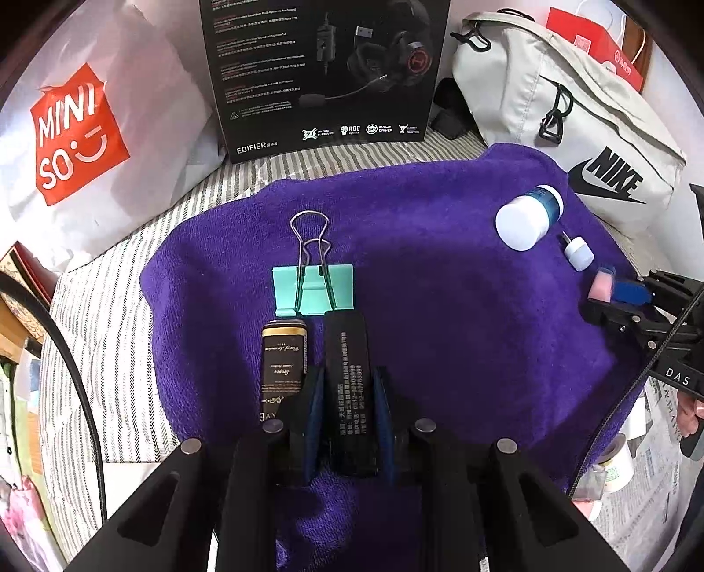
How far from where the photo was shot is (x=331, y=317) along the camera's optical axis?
0.133 metres

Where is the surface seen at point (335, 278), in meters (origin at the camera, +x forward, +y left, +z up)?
(0.135, 0.006, 0.013)

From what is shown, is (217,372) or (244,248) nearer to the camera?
(217,372)

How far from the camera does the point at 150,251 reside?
175 millimetres

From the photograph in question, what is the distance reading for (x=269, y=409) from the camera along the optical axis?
0.363 ft

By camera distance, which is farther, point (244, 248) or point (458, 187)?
point (458, 187)

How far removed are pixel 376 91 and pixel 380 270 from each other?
18.3cm

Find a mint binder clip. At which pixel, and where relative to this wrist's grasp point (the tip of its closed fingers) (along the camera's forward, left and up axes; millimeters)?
[313, 288], offset (5, 17, 43)

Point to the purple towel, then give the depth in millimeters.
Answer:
(439,308), 147 millimeters

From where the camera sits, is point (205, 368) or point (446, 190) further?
point (446, 190)

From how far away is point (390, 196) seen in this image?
169mm

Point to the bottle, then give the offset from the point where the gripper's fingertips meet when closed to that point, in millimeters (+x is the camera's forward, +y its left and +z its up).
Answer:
[527, 216], offset (16, -123, 96)

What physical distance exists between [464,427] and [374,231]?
129 mm

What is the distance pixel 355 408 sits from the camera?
111mm

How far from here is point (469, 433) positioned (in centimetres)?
11.4

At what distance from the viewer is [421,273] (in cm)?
15.8

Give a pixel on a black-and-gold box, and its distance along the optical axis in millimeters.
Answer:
(284, 357), 123 millimeters

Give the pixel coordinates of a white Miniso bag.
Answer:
[79,132]

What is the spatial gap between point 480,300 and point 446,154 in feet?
0.631

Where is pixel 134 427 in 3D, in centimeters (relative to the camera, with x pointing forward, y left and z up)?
(11.2, 12.8, -7.3)

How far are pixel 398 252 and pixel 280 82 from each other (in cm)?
17.9

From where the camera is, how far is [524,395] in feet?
0.400

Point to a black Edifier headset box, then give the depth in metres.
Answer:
(326,75), 0.170 metres
